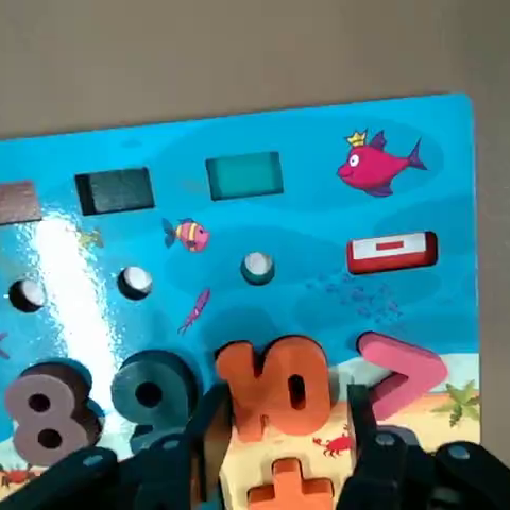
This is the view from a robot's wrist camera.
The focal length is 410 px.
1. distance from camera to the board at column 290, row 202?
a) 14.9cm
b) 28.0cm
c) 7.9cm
a) 14.9cm
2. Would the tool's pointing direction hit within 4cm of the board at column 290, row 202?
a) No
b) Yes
a) No
